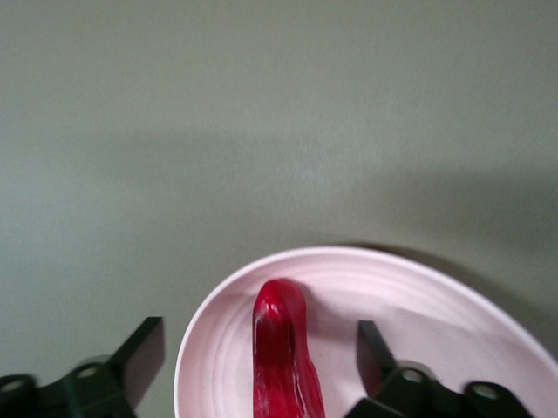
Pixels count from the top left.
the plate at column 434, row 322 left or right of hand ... Right.
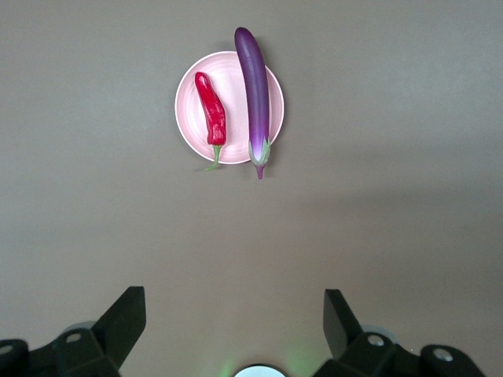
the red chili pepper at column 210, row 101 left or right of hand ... Left.
